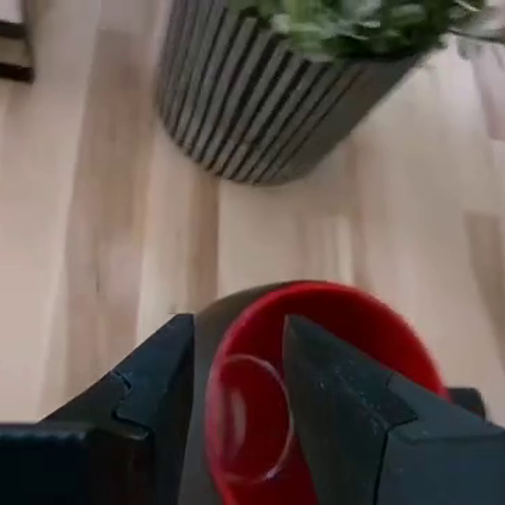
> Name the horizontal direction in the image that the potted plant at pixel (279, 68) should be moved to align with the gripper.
Left
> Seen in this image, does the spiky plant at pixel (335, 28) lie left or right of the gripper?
Right
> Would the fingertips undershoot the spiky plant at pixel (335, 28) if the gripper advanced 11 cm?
Nope
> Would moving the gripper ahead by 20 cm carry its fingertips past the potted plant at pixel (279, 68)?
Yep
